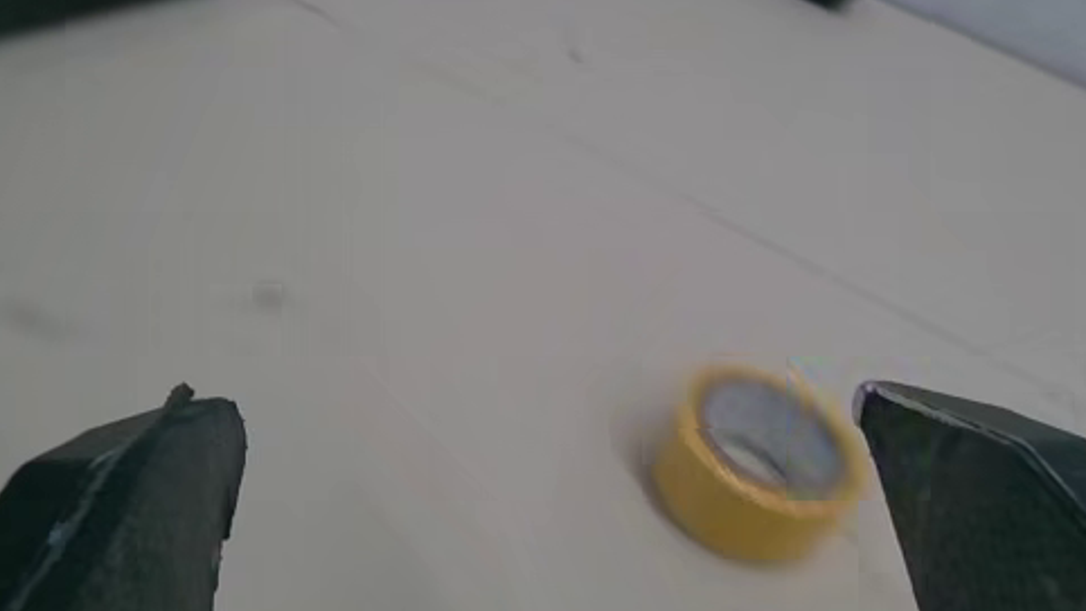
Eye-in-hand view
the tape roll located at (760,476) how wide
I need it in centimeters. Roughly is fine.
4

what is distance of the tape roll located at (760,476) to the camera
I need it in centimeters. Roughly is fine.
19

